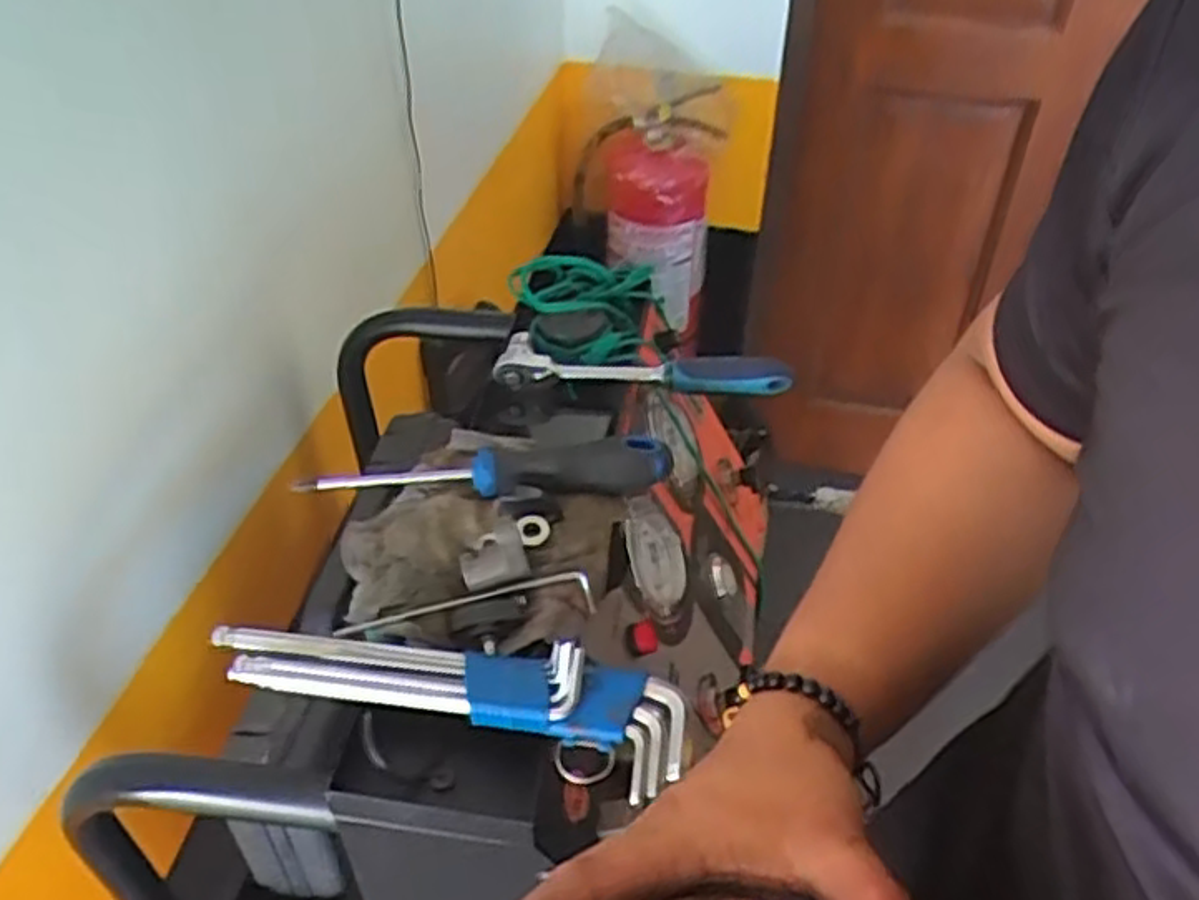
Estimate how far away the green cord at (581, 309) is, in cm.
68.6
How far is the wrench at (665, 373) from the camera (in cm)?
62.6
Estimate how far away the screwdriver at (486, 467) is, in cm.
54.4
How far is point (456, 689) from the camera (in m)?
0.431
